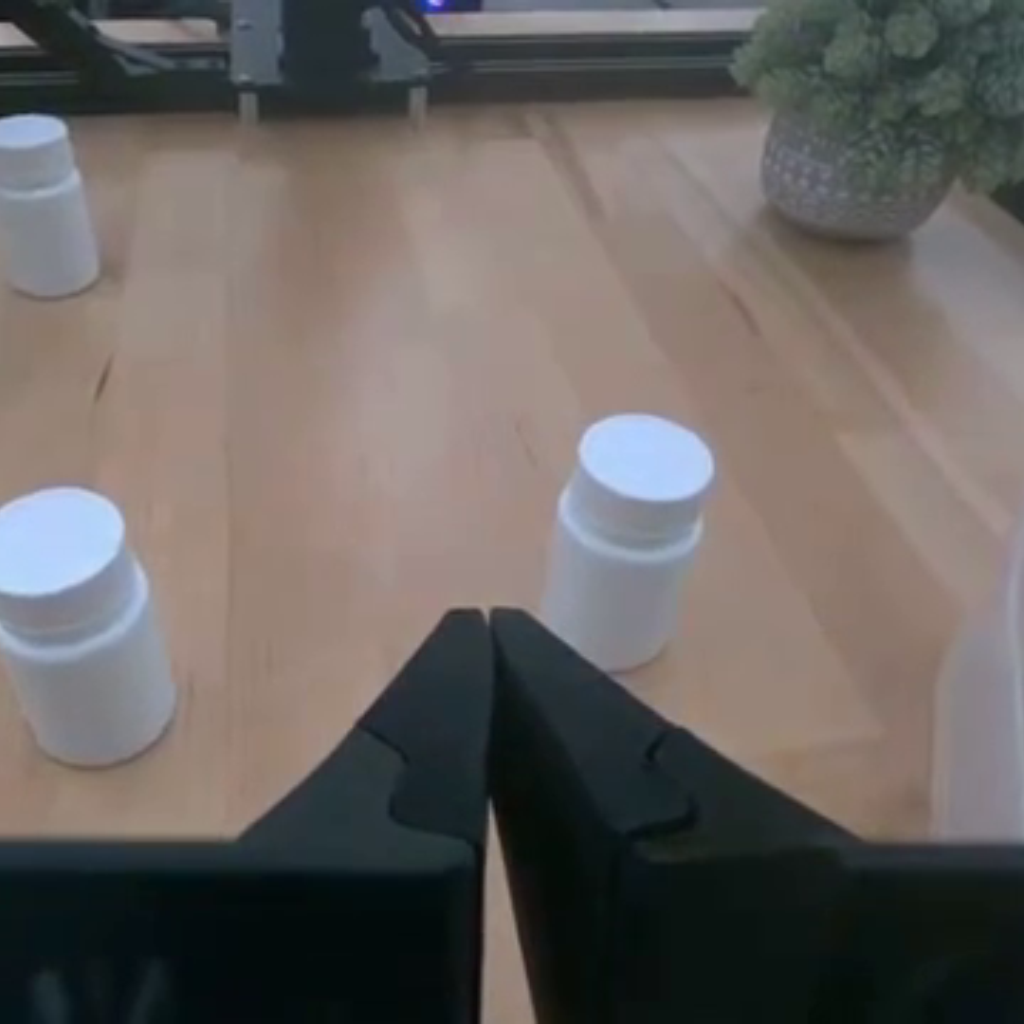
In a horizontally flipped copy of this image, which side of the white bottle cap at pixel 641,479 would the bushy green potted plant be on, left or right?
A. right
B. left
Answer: B. left
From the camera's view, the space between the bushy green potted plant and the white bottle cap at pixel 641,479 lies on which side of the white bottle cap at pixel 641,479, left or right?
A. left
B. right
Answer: B. right
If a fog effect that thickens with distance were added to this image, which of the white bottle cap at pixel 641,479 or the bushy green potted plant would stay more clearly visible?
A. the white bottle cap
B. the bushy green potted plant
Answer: A. the white bottle cap
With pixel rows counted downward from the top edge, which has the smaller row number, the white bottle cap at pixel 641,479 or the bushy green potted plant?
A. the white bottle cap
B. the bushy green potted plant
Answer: B. the bushy green potted plant
